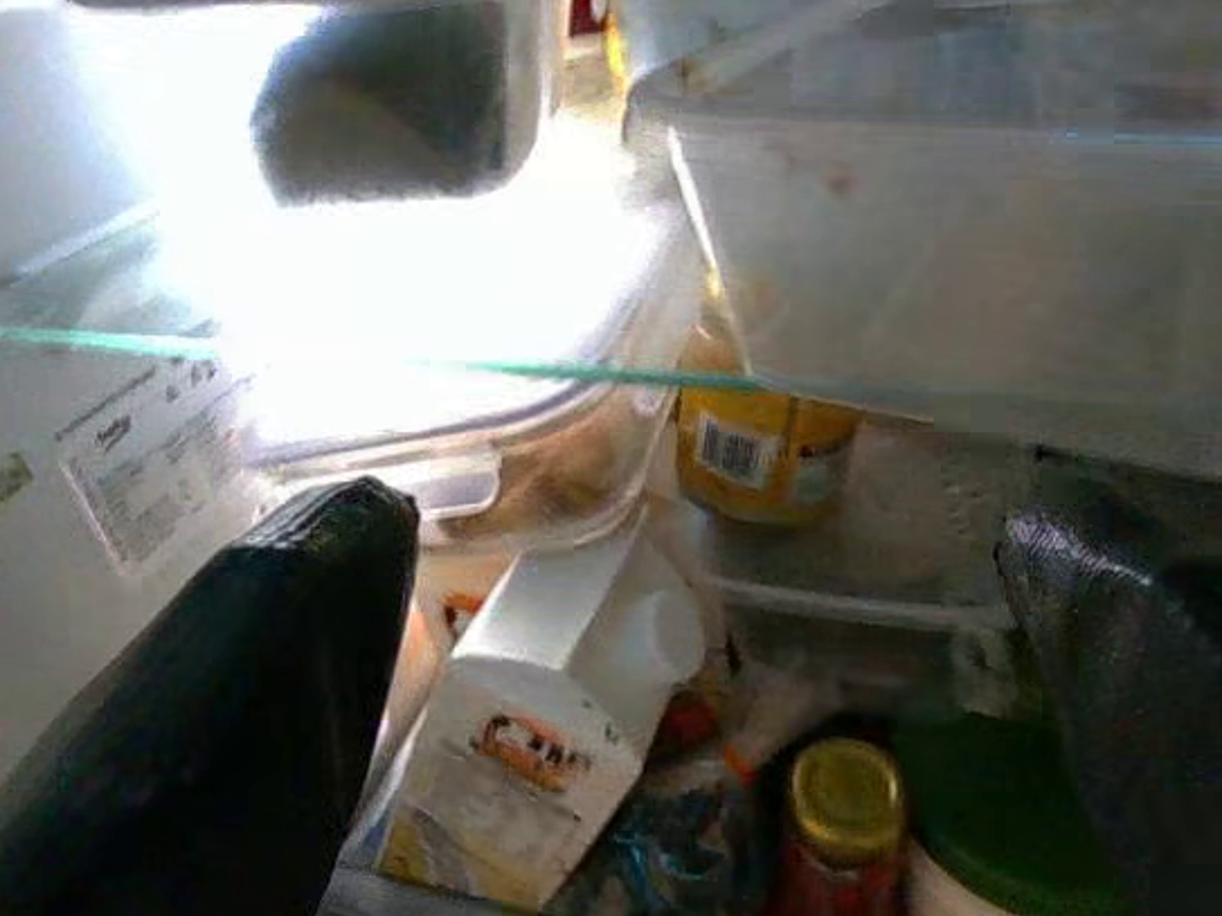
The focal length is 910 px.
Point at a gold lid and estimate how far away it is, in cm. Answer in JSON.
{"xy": [849, 804], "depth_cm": 27.2}
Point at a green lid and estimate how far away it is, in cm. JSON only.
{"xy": [998, 818], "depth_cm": 27.5}
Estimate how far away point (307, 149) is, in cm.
22.4
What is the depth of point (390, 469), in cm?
26.2
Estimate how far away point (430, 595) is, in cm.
37.2
